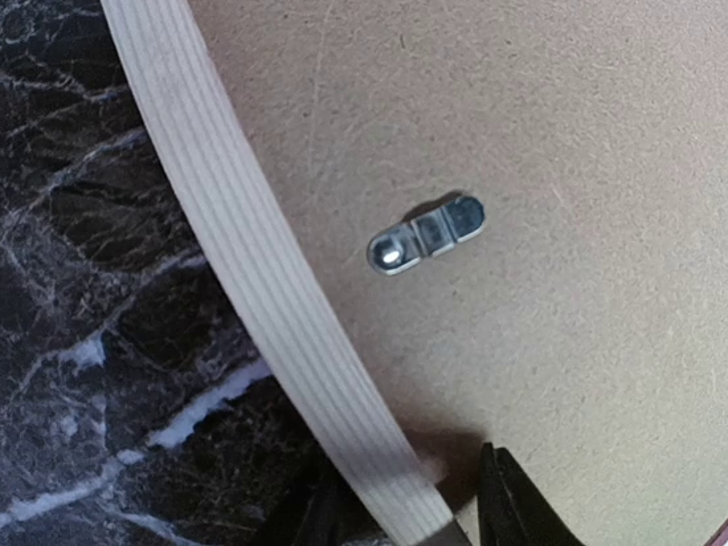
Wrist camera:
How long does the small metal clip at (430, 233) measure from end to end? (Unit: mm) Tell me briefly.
28 mm.
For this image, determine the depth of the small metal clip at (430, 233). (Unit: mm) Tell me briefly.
Maybe 95 mm.
